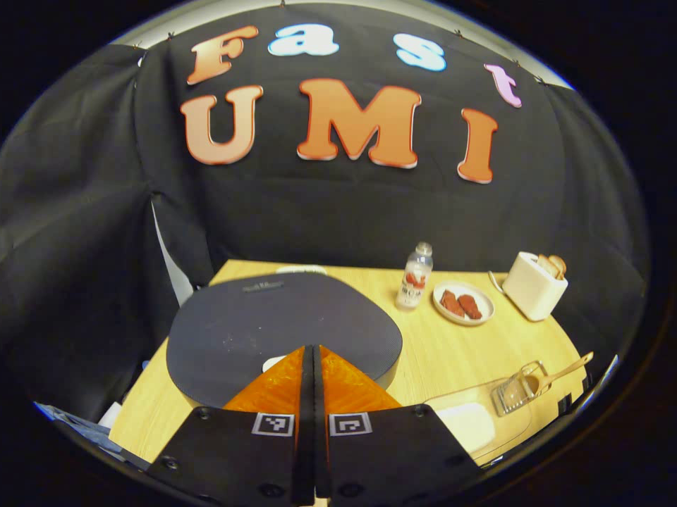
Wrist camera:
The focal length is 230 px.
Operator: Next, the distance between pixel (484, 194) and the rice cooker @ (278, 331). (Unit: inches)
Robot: 31in
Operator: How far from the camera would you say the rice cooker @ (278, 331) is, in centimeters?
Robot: 21cm
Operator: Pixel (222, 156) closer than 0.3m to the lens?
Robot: no
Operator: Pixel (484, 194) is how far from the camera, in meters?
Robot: 0.64m
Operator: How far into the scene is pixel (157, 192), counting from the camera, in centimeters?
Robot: 65cm
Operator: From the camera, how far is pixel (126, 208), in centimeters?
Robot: 51cm
